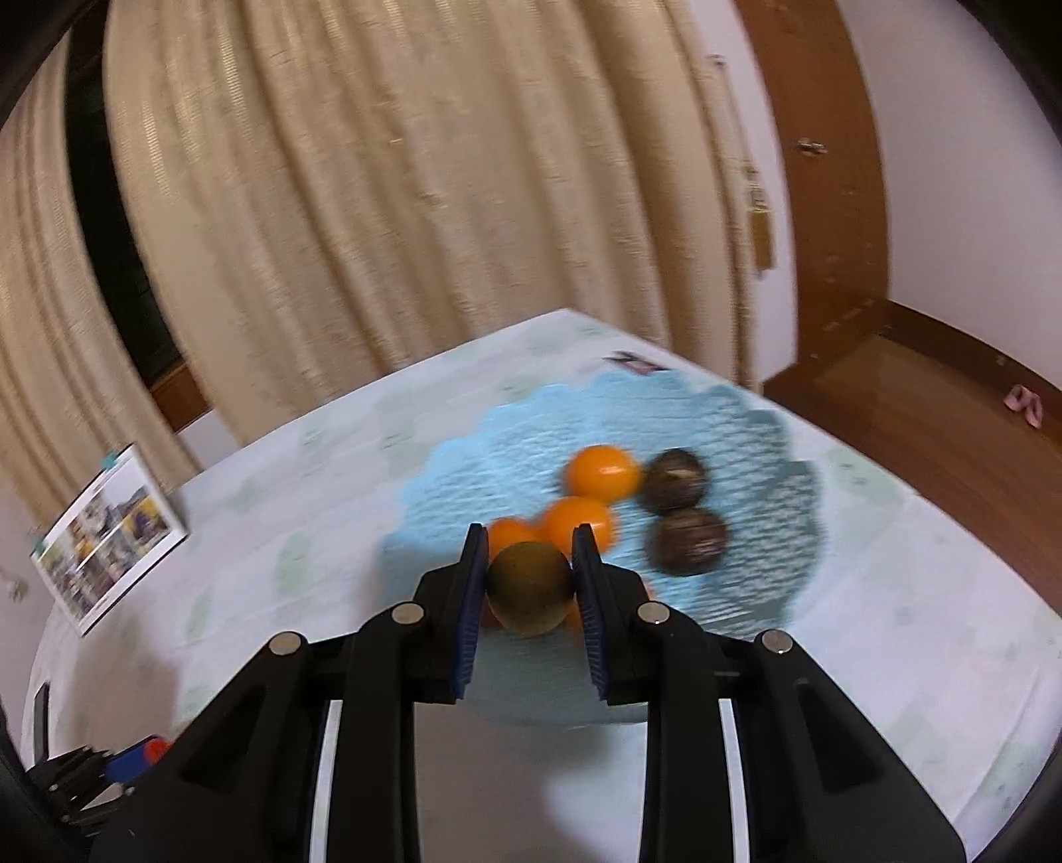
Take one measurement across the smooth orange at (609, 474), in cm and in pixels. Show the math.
Physical size ≈ 4.4 cm
Opposite edges: (567, 464), (639, 481)
Size in pixels = sqrt((639 - 567)^2 + (481 - 464)^2) = 74 px
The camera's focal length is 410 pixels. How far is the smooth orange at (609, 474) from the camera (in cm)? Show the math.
Distance = focal length * physical size / size in pixels = 410 * 4.4 / 74 = 24.4 cm
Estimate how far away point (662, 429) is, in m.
0.25
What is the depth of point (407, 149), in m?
0.51
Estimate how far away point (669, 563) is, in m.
0.18
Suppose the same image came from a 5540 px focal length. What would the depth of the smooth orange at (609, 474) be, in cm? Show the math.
Distance = focal length * physical size / size in pixels = 5540 * 4.4 / 74 = 329.4 cm
